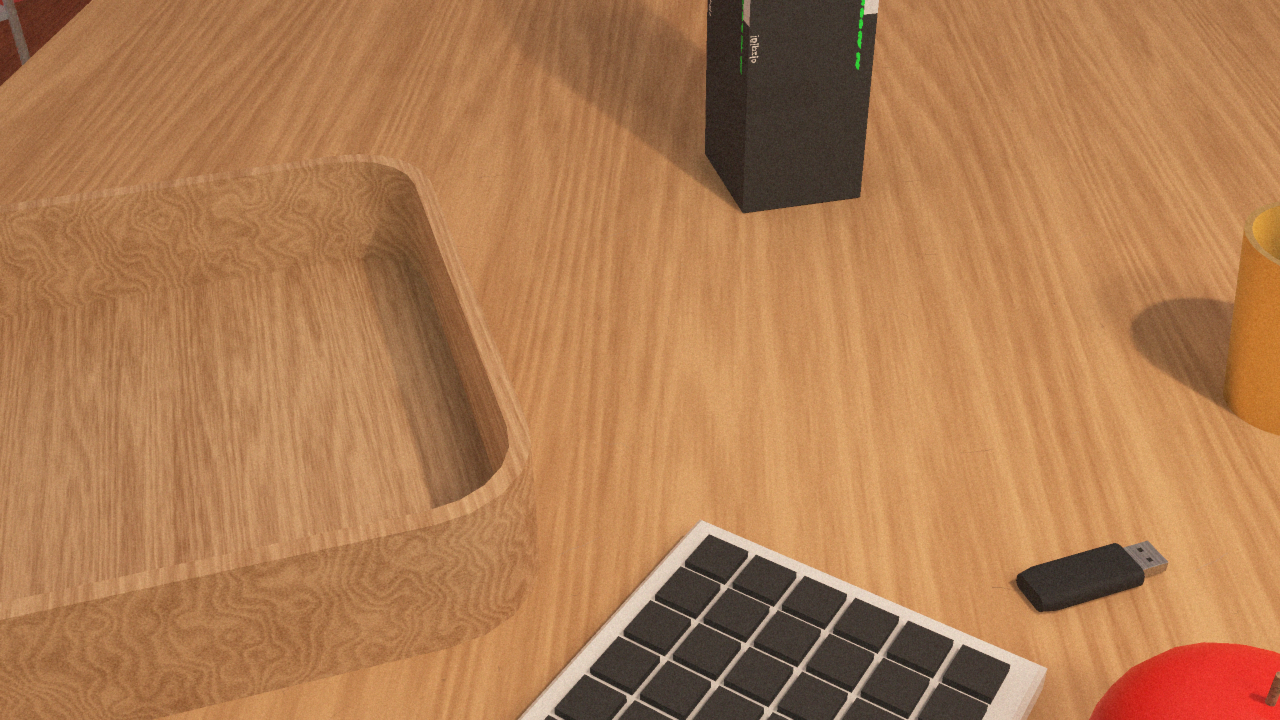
Input: Which one is more in the foreground, the surface at x=124, y=391 or the USB stick at x=1089, y=575?
Output: USB stick at x=1089, y=575
Input: Can you see whether the surface at x=639, y=645 or the surface at x=323, y=12 is farther from the camera?
Output: surface at x=323, y=12
Input: distance camera the surface at x=590, y=185
I need it in millimeters. Digits only.
Output: 716
Input: What's the distance from my viewpoint to the surface at x=805, y=539? I need it in millimeters. Digits only.
Output: 490
Input: How far would I have to move to get from the surface at x=323, y=12 to the USB stick at x=1089, y=575 in a straight line? I need it in millimeters. Digits only.
Output: 681
